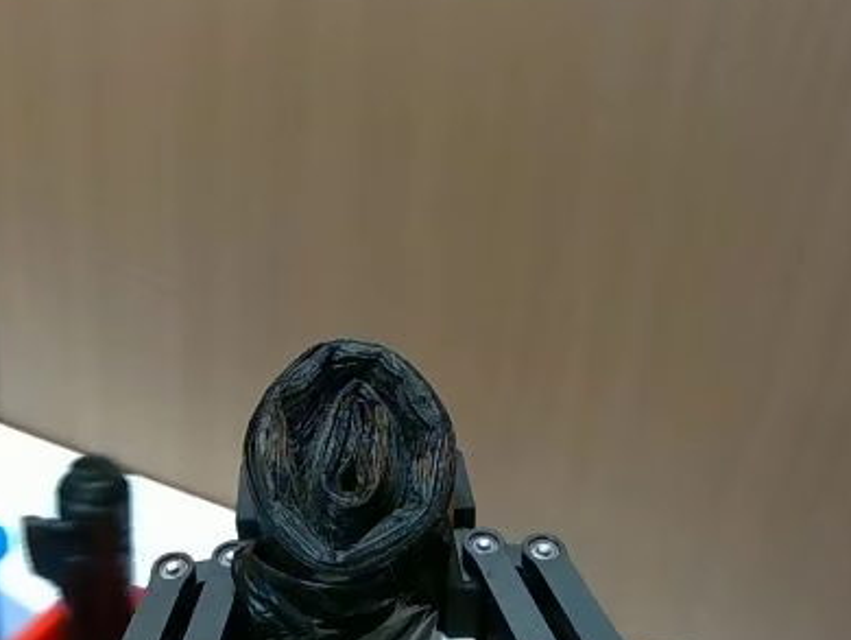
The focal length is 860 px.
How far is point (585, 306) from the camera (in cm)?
47.4
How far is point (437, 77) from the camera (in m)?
0.471
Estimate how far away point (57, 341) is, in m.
0.660
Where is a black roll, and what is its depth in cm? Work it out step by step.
Pixel: (348, 442)
Endpoints: (252, 502), (448, 515)
Size in the image = √((448 - 252)² + (515 - 502)²) = 196 px
True size ≈ 3.0 cm
Depth = focal length · true size / size in the image = 860 · 3.0 / 196 = 13.2 cm
